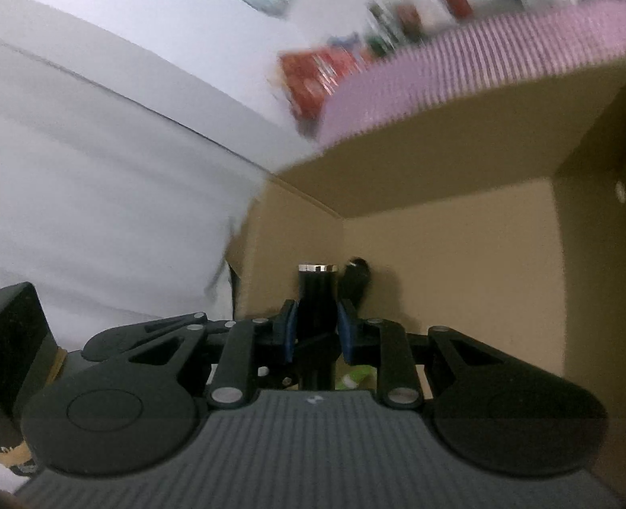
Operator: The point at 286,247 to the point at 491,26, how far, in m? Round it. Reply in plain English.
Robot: Somewhere around 0.36 m.
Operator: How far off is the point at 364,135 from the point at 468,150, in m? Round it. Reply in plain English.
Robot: Somewhere around 0.07 m.
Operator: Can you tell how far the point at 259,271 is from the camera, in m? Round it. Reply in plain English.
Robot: Approximately 0.24 m.
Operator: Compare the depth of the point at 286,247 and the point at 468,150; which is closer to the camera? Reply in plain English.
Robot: The nearer one is the point at 468,150.
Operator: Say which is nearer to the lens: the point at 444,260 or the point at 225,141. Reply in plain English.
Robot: The point at 444,260 is closer.
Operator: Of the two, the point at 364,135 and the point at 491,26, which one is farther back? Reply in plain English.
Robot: the point at 491,26
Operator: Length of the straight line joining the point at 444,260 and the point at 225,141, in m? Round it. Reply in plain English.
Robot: Around 1.09 m.
